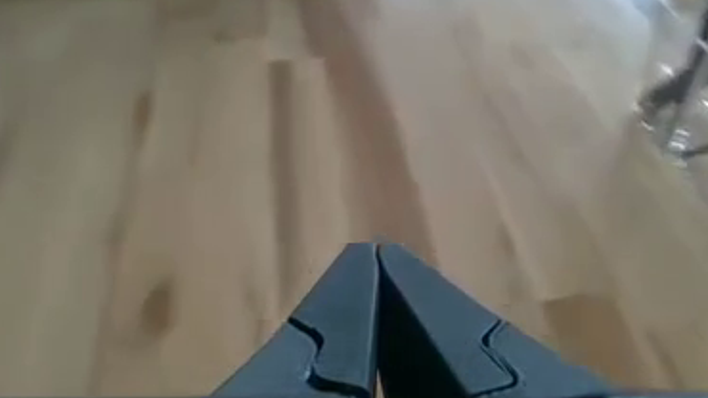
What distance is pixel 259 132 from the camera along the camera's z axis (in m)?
0.428

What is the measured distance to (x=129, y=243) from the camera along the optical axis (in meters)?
0.362

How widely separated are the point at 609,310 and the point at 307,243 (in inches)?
6.32

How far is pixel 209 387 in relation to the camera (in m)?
0.299

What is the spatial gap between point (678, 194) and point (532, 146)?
8.7cm

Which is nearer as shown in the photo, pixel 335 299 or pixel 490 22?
pixel 335 299

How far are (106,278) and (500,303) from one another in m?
0.213

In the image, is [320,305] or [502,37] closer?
[320,305]

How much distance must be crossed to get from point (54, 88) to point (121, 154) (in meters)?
0.112

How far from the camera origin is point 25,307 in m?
0.333

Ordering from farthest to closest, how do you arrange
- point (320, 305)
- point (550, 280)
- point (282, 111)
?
point (282, 111), point (550, 280), point (320, 305)

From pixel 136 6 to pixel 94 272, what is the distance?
31.4 cm

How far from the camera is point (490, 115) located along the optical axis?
43.1 cm

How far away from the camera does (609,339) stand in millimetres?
309

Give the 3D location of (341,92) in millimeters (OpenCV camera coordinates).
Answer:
(-10, -78, 456)

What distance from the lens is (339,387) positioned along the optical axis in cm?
6.2

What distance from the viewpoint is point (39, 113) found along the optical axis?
455 millimetres

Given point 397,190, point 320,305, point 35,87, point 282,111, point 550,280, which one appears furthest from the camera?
point 35,87

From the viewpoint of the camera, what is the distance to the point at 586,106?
1.420 feet

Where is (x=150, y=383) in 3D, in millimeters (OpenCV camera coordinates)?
(-98, 88, 300)

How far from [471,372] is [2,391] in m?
0.306

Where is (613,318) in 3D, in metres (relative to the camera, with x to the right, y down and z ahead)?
(0.127, 0.058, 0.316)
